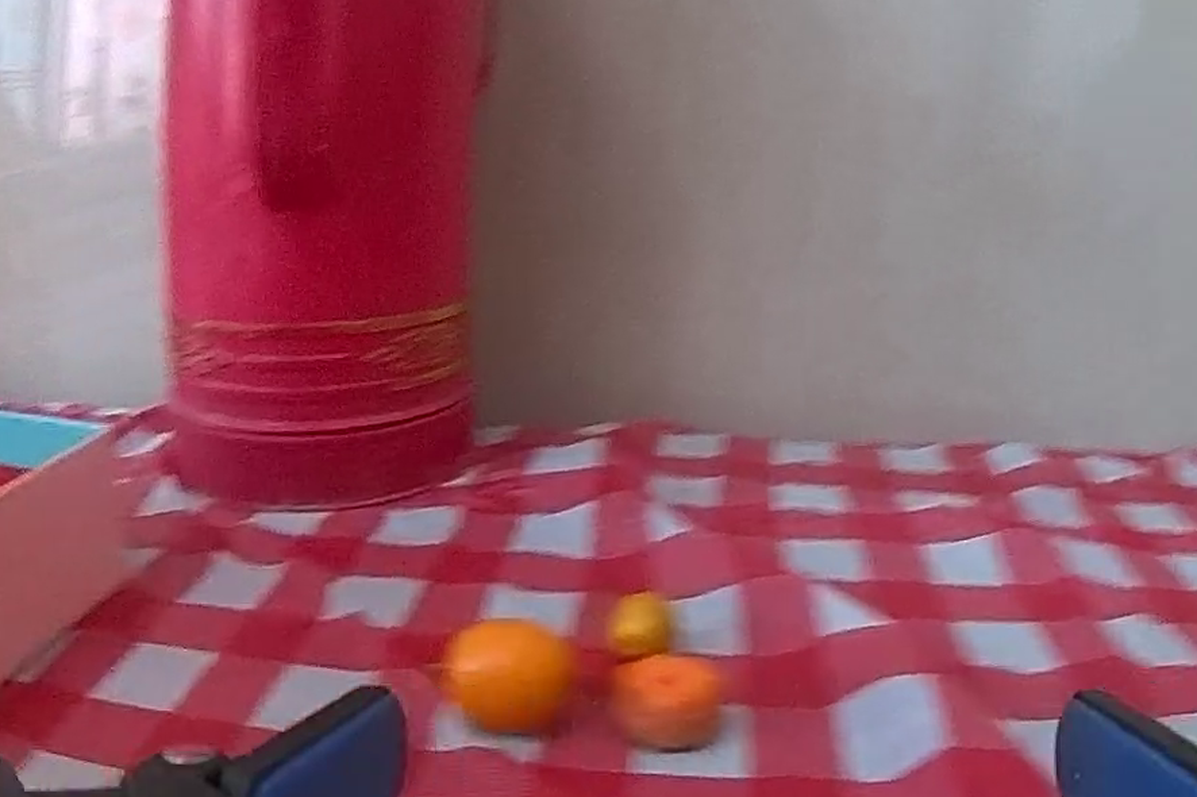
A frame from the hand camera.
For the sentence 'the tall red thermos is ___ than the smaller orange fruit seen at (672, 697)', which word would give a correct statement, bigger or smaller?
bigger
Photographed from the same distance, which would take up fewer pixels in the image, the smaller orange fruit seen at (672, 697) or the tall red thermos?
the smaller orange fruit
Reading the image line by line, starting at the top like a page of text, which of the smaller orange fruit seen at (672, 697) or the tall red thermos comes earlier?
the tall red thermos
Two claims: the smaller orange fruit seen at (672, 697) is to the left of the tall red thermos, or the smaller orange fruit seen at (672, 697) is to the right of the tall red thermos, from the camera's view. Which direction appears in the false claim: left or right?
left
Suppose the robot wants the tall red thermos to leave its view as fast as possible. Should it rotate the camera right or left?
right
